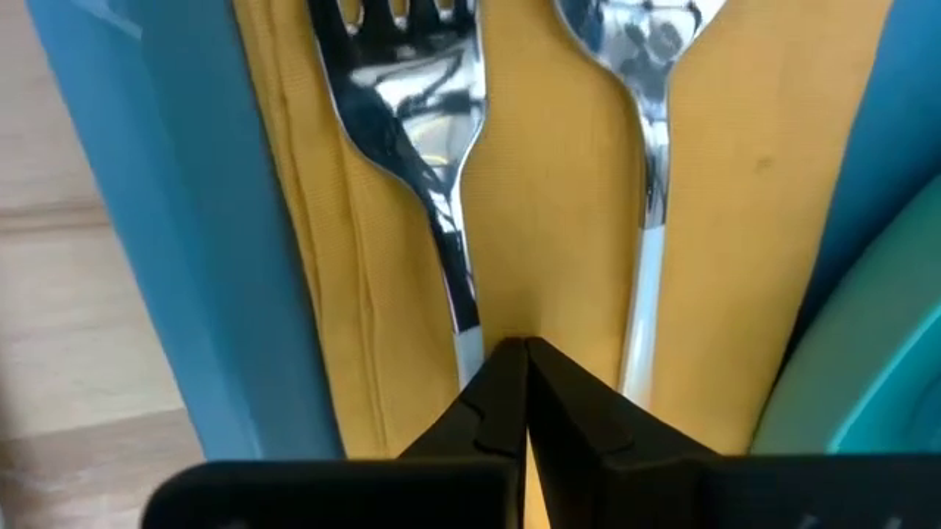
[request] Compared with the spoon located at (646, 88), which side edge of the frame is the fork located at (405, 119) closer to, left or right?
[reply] left
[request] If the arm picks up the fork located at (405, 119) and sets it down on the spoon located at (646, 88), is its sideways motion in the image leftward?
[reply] no
